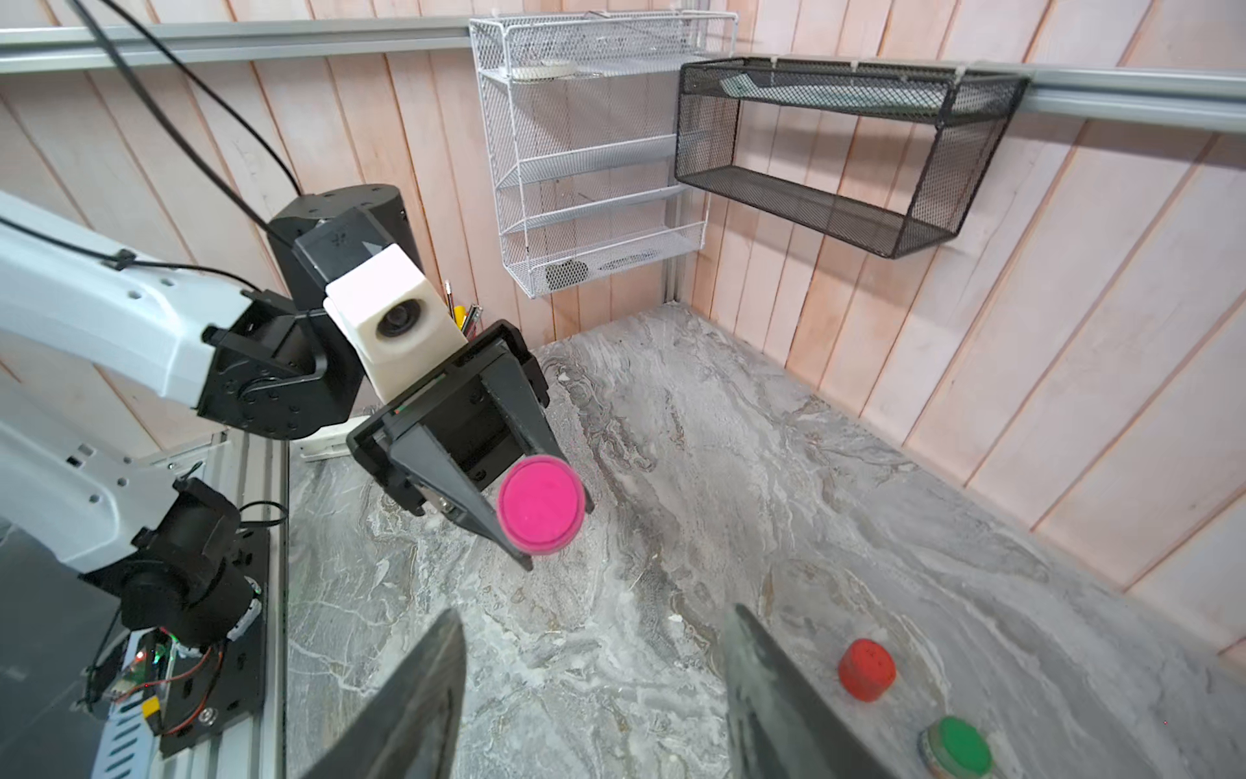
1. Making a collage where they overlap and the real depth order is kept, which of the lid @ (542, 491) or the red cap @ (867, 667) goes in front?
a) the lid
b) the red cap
a
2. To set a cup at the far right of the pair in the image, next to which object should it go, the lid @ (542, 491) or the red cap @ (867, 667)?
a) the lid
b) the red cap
b
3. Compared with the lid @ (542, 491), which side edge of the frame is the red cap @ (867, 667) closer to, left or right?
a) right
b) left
a
